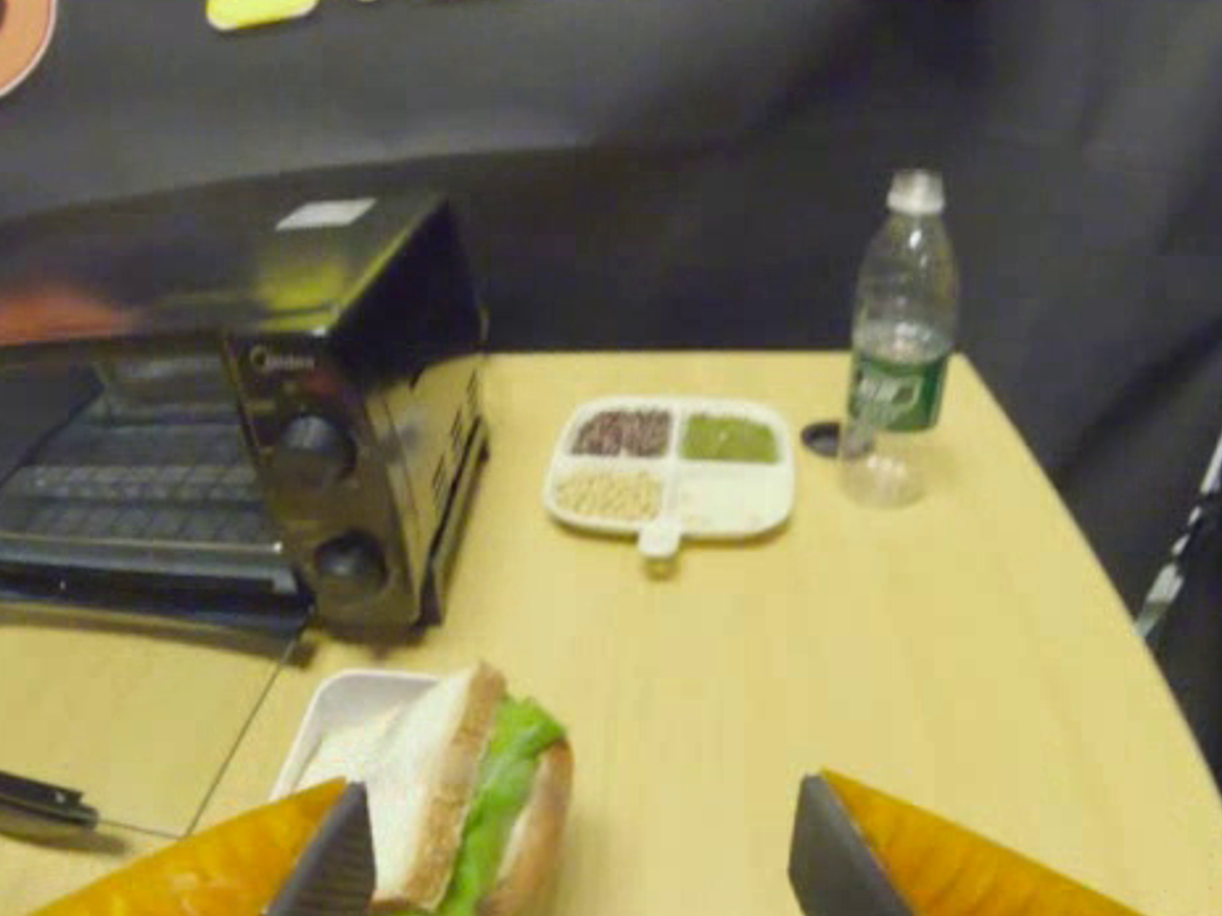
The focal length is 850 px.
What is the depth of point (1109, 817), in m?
0.30
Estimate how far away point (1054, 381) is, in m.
0.75
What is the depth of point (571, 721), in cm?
38.7
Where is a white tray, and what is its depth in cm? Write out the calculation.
Position in the image: (721, 494)
Edge pixels: (545, 477), (795, 477)
Size in pixels = 795 - 545 = 250 px
Physical size ≈ 16.0 cm
Distance = focal length × physical size / size in pixels = 850 × 16.0 / 250 = 54.4 cm
